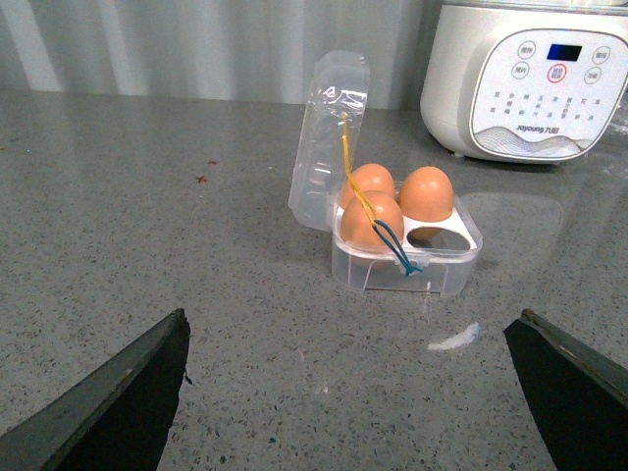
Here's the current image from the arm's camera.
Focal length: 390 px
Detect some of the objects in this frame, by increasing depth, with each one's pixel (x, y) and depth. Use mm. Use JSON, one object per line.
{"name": "clear plastic egg carton", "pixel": [445, 261], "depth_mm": 245}
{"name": "brown egg", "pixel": [356, 228], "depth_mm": 246}
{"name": "brown egg", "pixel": [427, 194], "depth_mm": 283}
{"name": "brown egg", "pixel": [370, 177], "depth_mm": 284}
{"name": "white rice cooker", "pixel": [520, 81], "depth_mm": 406}

